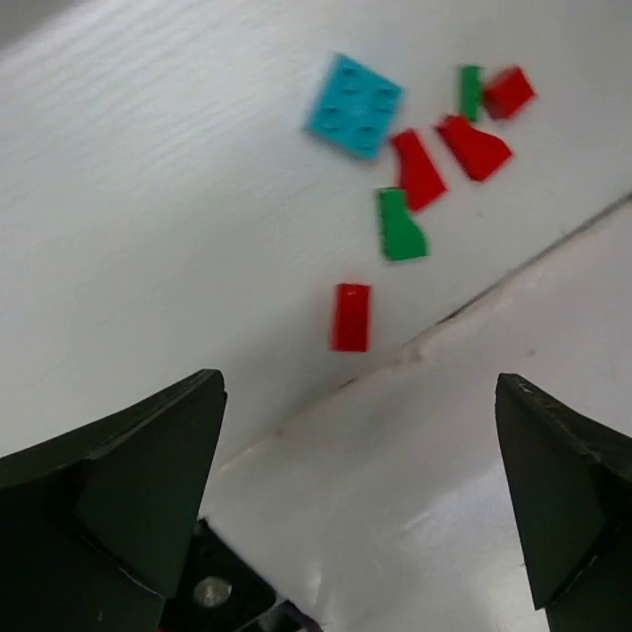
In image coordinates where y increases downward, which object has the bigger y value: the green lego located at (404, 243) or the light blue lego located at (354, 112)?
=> the green lego
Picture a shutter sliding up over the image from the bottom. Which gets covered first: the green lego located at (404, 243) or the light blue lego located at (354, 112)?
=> the green lego
